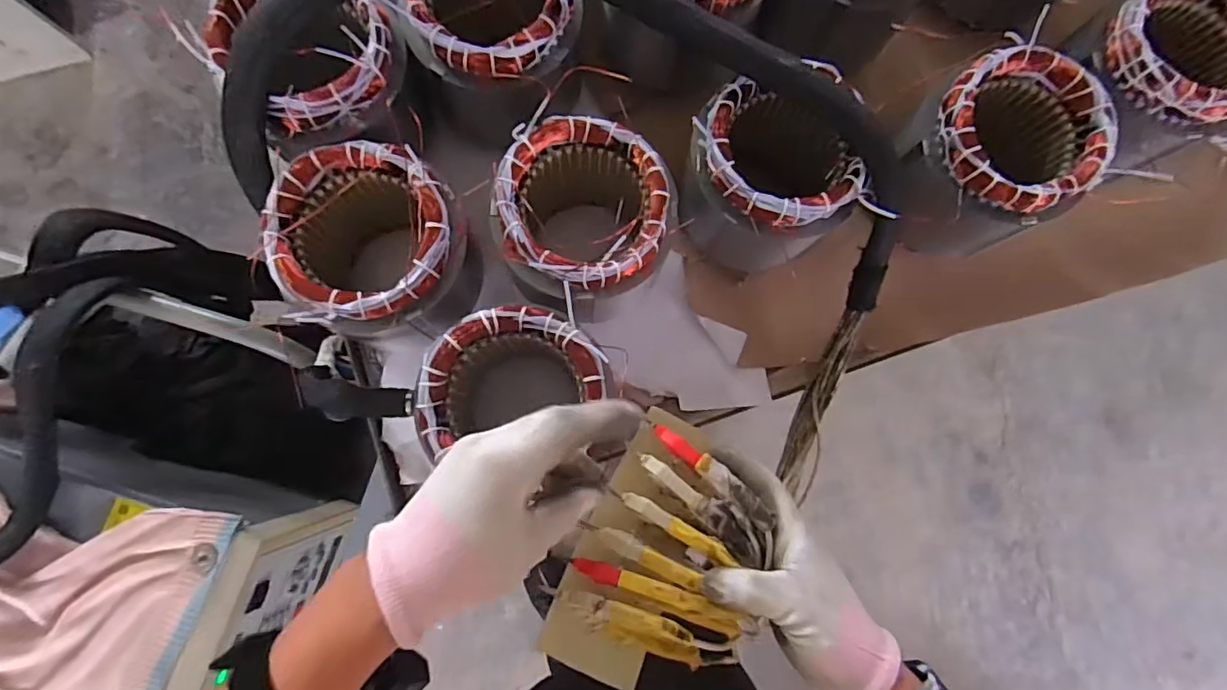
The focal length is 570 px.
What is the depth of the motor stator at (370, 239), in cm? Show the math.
Edge pixels: (261, 244), (477, 244)
Actual size ≈ 19.5 cm
Size in pixels = 477 - 261 = 216 px
Depth = focal length × actual size / size in pixels = 570 × 19.5 / 216 = 51.5 cm
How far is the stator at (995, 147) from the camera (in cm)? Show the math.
Edge pixels: (897, 142), (1118, 142)
Actual size ≈ 20.9 cm
Size in pixels = 1118 - 897 = 221 px
Depth = focal length × actual size / size in pixels = 570 × 20.9 / 221 = 53.9 cm
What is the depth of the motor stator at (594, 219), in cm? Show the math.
Edge pixels: (582, 115), (582, 322)
Actual size ≈ 19.0 cm
Size in pixels = 322 - 115 = 207 px
Depth = focal length × actual size / size in pixels = 570 × 19.0 / 207 = 52.3 cm
